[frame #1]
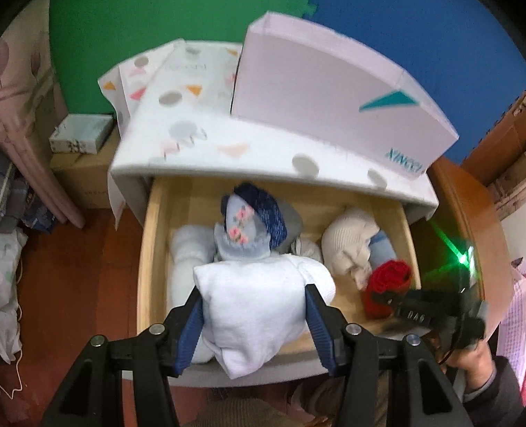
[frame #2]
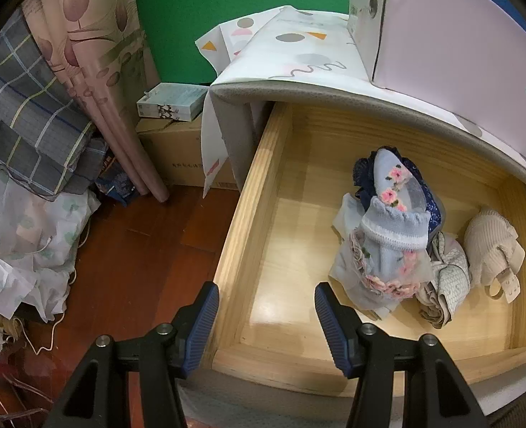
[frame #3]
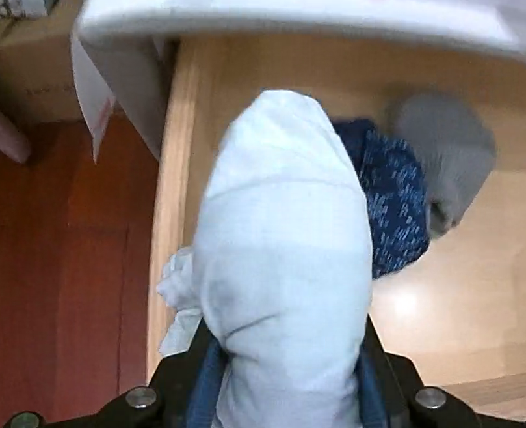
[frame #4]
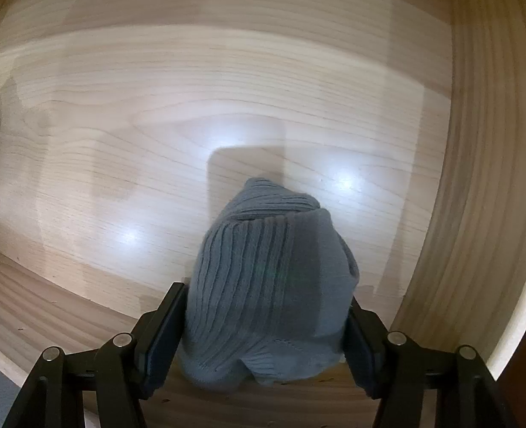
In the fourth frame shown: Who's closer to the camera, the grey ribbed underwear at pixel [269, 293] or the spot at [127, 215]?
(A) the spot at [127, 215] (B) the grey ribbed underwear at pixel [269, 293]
(B) the grey ribbed underwear at pixel [269, 293]
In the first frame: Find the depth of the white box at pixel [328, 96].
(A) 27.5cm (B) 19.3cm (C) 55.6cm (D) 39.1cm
(B) 19.3cm
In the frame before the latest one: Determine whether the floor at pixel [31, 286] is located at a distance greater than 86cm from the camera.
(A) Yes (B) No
(B) No
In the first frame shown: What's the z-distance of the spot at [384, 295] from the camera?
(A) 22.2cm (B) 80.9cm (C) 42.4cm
(A) 22.2cm
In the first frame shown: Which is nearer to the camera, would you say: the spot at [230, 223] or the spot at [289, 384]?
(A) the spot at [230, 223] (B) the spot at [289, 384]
(A) the spot at [230, 223]
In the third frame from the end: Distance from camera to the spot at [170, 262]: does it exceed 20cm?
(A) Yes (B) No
(A) Yes
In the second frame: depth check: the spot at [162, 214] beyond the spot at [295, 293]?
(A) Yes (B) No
(A) Yes
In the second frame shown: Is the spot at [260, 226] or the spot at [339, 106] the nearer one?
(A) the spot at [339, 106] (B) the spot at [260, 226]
(A) the spot at [339, 106]
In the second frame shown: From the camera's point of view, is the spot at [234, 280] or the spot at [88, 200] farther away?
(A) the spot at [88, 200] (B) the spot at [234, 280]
(A) the spot at [88, 200]
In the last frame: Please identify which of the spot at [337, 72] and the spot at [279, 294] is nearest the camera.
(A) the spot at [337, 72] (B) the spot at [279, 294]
(B) the spot at [279, 294]
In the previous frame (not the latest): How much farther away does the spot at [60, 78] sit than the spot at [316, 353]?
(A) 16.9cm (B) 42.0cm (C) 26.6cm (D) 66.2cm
(B) 42.0cm
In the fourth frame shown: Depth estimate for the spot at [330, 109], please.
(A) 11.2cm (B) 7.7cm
(A) 11.2cm
